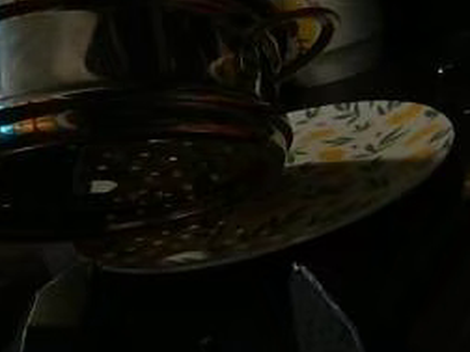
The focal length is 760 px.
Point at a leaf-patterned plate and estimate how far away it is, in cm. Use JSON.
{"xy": [359, 153], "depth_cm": 36.7}
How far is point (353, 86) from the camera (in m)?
0.50
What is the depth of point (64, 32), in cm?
23.9
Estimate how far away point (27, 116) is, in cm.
24.1
